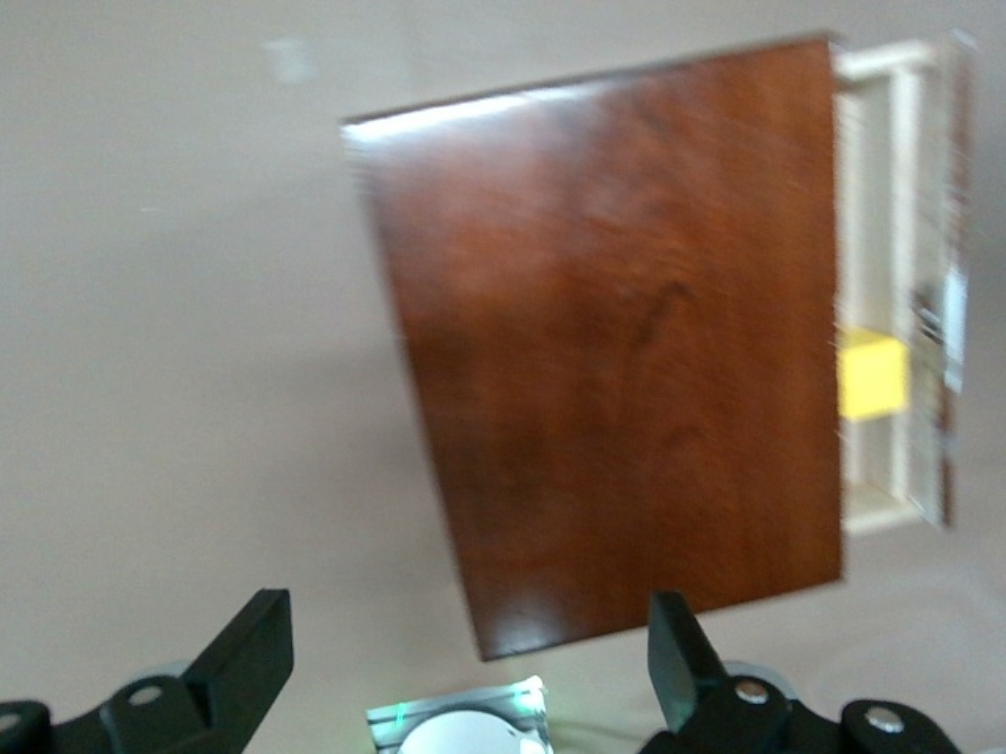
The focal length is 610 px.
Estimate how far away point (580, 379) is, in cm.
34.9
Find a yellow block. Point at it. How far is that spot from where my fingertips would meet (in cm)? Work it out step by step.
Where the fingertips would meet: at (469, 614), depth ≈ 16.4 cm
Yellow block: at (871, 357), depth ≈ 41.7 cm
Ahead = object depth − fingertip depth = 41.7 − 16.4 = 25.3 cm
Right of the fingertips ≈ 26.1 cm
Down from the fingertips ≈ -8.1 cm
Total distance = √(ahead² + right² + down²) = √(25.3² + 26.1² + (-8.1)²) = 37.2 cm
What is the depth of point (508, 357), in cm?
34.1
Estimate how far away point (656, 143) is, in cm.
31.5
